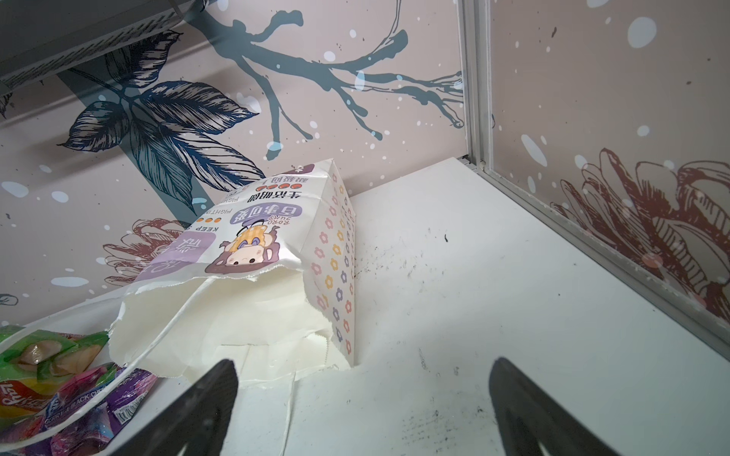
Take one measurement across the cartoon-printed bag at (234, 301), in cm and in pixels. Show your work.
Actual size ~ 21.9 cm
Edge pixels: (220, 203), (247, 384)
Size in pixels = sqrt((247 - 220)**2 + (384 - 203)**2) = 183 px
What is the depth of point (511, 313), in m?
0.273
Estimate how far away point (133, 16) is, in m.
0.269
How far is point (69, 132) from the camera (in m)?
0.437
